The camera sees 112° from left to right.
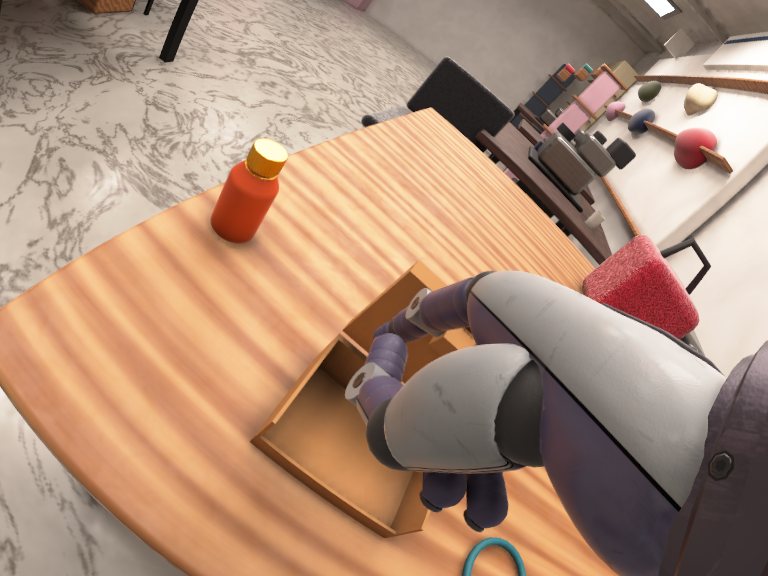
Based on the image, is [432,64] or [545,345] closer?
[545,345]

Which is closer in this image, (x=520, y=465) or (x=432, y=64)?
(x=520, y=465)

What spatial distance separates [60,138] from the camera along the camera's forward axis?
3.734 ft

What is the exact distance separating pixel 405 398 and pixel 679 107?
13.210 ft

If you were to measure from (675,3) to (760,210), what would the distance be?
3.935 metres

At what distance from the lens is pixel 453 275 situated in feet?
2.294

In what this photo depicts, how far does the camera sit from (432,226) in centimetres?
76.6

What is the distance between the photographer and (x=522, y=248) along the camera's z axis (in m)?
1.014

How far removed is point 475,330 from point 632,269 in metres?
1.033

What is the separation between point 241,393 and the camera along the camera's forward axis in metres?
0.341

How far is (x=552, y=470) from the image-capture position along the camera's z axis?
62 millimetres

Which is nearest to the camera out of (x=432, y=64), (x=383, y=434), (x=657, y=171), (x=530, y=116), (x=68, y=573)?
(x=383, y=434)

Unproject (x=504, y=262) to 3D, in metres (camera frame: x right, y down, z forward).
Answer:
(0.278, -0.059, 0.878)

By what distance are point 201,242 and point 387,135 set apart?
0.649m

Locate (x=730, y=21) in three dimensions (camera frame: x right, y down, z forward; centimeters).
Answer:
(354.3, -272.5, 222.3)

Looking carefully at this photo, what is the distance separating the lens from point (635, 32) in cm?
512.3

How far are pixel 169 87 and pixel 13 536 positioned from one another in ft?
6.927

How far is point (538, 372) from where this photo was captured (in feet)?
0.256

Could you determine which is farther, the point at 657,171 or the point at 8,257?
the point at 657,171

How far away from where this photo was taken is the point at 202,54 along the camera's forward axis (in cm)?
214.9

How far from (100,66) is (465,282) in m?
2.380

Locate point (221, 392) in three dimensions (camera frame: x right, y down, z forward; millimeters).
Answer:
(-148, 95, 329)

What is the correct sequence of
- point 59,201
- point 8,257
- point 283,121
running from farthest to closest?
point 283,121 → point 59,201 → point 8,257
